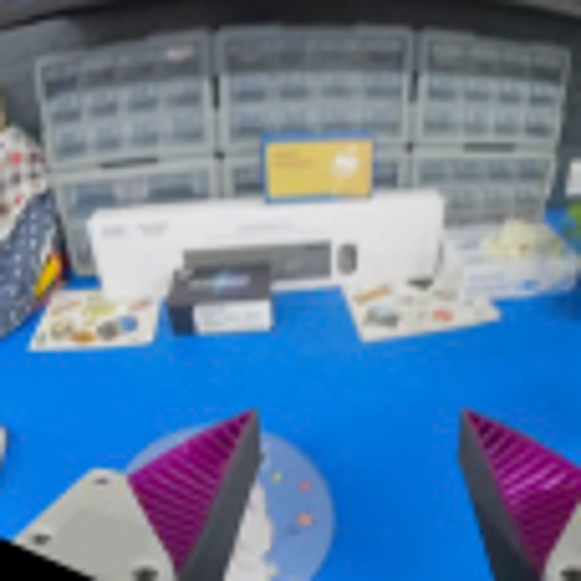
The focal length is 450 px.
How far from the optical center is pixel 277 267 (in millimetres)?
664

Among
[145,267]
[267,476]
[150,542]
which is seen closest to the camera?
[150,542]

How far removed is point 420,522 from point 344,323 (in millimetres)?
311

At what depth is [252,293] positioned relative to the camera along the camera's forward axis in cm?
59.9

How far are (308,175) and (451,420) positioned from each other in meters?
0.361

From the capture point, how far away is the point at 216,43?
533mm

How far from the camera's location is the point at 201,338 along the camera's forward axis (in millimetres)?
600

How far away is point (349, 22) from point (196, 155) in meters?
0.347

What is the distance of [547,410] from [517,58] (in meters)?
0.521

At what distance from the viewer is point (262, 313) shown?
23.43 inches

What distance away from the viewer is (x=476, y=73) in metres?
0.572

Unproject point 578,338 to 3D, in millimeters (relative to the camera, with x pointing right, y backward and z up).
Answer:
(404, -539, -80)

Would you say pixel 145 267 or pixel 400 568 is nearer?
pixel 400 568

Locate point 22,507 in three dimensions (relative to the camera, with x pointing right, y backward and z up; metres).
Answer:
(-0.295, -0.364, -0.238)

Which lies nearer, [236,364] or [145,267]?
[236,364]

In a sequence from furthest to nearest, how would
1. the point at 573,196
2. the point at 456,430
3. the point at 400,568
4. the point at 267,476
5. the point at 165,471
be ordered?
the point at 573,196 > the point at 456,430 > the point at 267,476 > the point at 400,568 > the point at 165,471

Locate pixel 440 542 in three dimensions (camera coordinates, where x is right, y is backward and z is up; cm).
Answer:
(12.5, -33.8, -23.2)

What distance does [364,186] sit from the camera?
0.601 m

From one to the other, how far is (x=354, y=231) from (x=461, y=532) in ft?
1.420

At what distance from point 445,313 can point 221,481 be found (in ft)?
1.836

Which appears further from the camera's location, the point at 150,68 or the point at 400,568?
the point at 150,68

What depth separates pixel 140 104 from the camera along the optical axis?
0.581m

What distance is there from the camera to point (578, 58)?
2.234 ft
